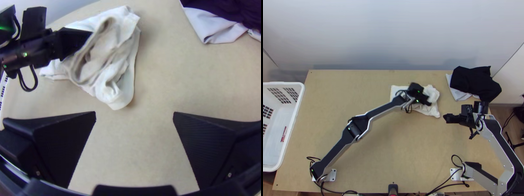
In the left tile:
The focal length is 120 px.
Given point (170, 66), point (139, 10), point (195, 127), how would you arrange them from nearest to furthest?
point (195, 127) → point (170, 66) → point (139, 10)

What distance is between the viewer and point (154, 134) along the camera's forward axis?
0.573 feet

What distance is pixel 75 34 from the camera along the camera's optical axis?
0.169 metres

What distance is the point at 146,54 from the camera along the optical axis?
212 mm

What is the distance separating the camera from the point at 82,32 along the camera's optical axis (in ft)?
0.575

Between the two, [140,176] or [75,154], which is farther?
[140,176]

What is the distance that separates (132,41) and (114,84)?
0.098m

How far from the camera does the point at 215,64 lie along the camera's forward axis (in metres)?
0.164

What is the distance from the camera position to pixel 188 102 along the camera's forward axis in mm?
169

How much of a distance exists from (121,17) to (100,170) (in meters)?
0.273

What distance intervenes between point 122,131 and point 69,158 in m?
0.128

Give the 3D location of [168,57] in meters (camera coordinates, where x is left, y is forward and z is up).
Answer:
(-0.065, 0.196, 0.068)

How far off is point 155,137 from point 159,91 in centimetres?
7.1

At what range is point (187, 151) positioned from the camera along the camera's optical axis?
0.268 ft

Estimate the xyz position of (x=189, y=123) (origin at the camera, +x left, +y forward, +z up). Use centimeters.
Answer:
(-4.1, 8.0, -1.9)

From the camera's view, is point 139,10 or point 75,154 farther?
point 139,10

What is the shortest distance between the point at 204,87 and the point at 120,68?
0.448ft

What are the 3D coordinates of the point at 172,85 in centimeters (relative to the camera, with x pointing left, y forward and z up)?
(-6.4, 18.3, 1.8)

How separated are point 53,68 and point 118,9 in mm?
215

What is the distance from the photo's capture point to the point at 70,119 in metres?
0.071

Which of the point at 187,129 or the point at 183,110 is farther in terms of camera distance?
the point at 183,110

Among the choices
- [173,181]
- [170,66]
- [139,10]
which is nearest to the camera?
[173,181]

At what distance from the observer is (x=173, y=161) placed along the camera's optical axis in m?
0.155
